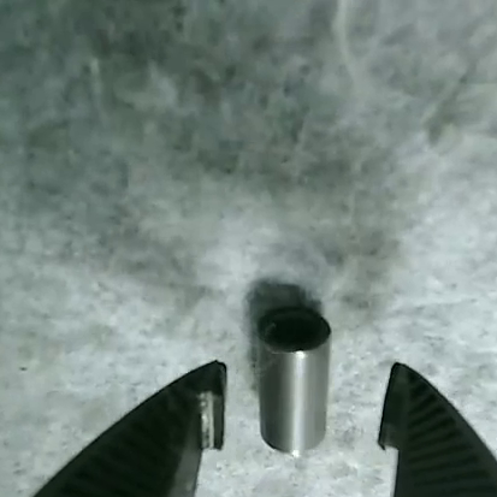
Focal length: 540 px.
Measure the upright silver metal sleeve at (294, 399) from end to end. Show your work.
Real size ≈ 4.1 cm
Endpoints: (294, 305), (294, 455)
Size in the image = 455 - 305 = 150 px
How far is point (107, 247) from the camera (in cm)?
13.9
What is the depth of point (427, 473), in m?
0.093
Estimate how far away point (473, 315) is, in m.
0.142
